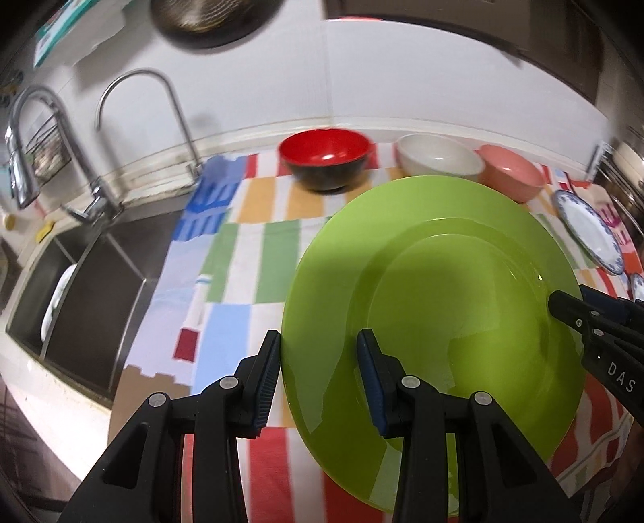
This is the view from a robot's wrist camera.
> From this vantage point, how far off is the point at (472,316)?
About 12.9 centimeters from the camera.
> Which is nearer to the camera, would you say: the point at (436,229) or the point at (328,61)?
It looks like the point at (436,229) is nearer.
> Distance of the point at (161,188) from the lens?
It's about 41.6 centimeters away.
> Tell me if the point at (326,231) is nearer to the camera than 30 centimeters. Return a boolean.
true
> The point at (409,202) or the point at (218,259), which one's closer?
The point at (409,202) is closest.
> How far would I have to move to get from the point at (472,316) to the point at (409,202) in a straight line?
8.4 centimeters or so.
